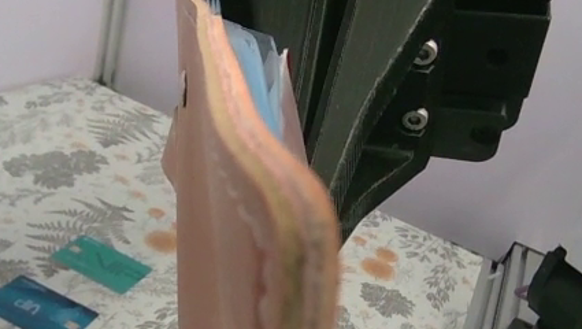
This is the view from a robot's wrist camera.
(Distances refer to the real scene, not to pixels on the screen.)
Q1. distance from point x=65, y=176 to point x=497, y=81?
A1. ~24.1 inches.

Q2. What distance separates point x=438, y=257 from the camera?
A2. ~30.2 inches.

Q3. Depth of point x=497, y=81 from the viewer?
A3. ~6.8 inches.

